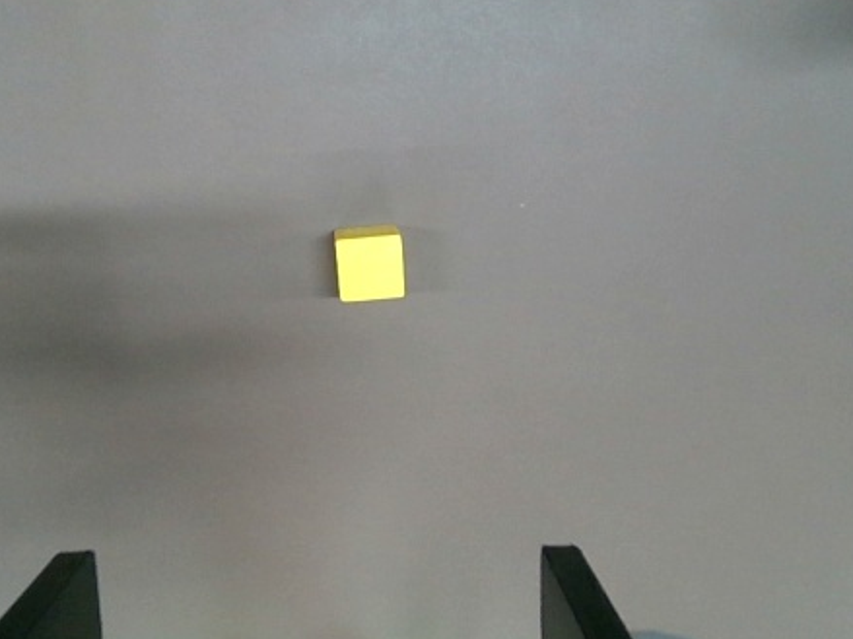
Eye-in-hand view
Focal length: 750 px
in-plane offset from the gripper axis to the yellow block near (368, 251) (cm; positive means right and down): [1.3, -4.1]
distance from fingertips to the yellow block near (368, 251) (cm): 41.0
